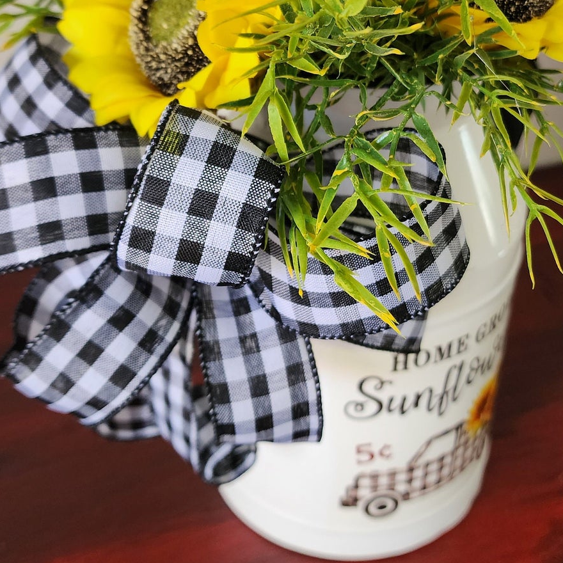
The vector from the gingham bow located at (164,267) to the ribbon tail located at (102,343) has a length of 7.3 centimetres.
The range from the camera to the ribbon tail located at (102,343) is 47.7 centimetres.
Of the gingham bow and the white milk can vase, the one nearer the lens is the gingham bow.
